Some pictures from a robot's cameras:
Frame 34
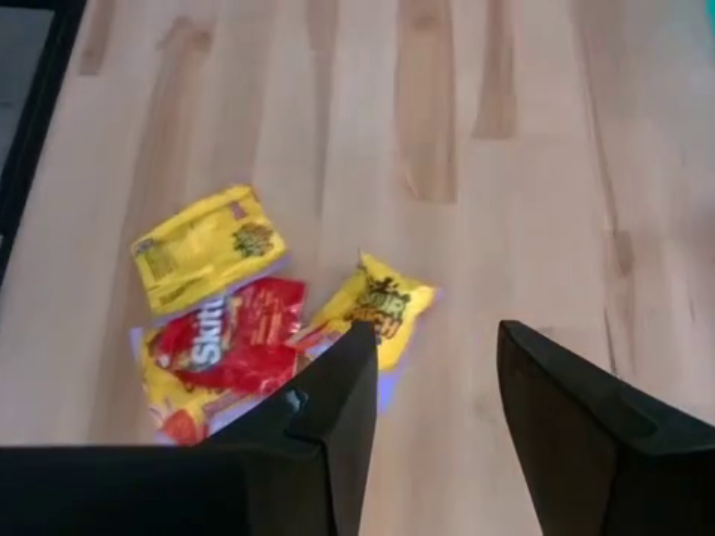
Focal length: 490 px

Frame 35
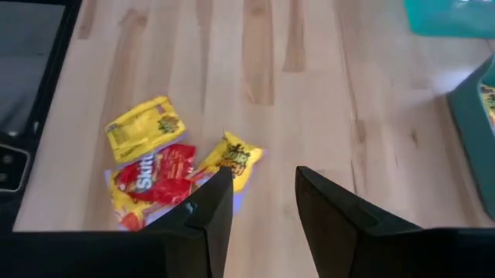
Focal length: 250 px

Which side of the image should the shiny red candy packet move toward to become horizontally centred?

right

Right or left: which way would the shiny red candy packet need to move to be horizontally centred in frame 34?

right

